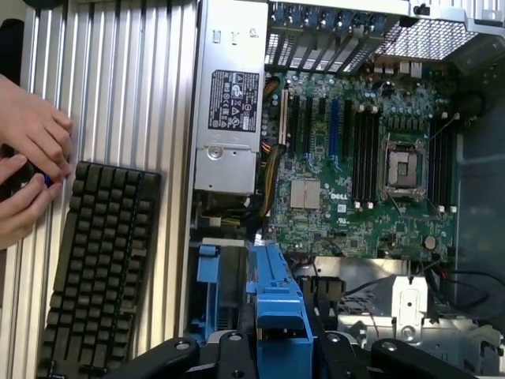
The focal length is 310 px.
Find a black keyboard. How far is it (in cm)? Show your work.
Position in the image: (109, 234)
Endpoints: (57, 267), (140, 284)
Span in the image = √((140 - 57)² + (284 - 267)²) = 85 px
Real span ≈ 12.3 cm
Depth = focal length · real span / span in the image = 310 · 12.3 / 85 = 44.9 cm
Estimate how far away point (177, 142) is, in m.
0.49
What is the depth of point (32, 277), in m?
0.47
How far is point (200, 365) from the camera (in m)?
0.09
